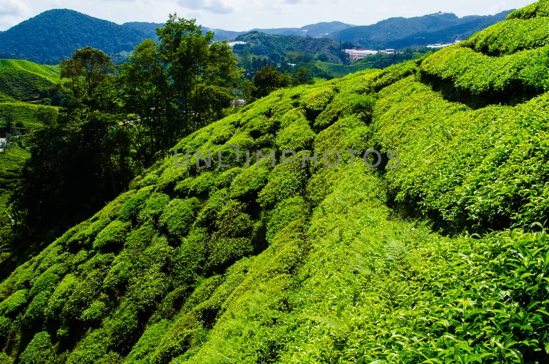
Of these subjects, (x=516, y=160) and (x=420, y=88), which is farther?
(x=420, y=88)

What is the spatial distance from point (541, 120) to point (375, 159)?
4553 mm

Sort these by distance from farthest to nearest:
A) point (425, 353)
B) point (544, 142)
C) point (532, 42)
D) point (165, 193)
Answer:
1. point (165, 193)
2. point (532, 42)
3. point (544, 142)
4. point (425, 353)

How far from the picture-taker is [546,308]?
10.5ft

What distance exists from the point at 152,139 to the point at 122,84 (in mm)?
5125

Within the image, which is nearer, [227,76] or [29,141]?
[29,141]

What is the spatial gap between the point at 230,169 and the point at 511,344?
40.9ft

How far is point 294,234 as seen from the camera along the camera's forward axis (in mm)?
9458

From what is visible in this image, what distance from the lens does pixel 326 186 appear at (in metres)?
10.4

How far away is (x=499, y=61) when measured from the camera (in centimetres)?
908

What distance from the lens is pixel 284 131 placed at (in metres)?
14.8

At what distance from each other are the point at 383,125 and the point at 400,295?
7.66m

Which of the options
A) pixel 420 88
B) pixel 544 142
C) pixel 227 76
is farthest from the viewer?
pixel 227 76

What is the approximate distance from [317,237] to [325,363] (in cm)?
445

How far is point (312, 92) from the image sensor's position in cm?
1722

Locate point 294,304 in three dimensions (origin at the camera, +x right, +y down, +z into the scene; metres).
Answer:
(0.38, 2.27, 6.70)

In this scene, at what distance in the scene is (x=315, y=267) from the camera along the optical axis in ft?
24.0

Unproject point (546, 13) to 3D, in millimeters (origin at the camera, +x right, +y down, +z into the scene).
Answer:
(9045, -5597, 10876)

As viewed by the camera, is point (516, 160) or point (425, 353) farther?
point (516, 160)

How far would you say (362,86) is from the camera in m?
15.3

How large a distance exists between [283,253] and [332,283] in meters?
2.69

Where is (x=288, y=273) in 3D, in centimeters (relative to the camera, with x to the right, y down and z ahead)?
(32, 203, 799)

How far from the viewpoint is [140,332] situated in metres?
10.7
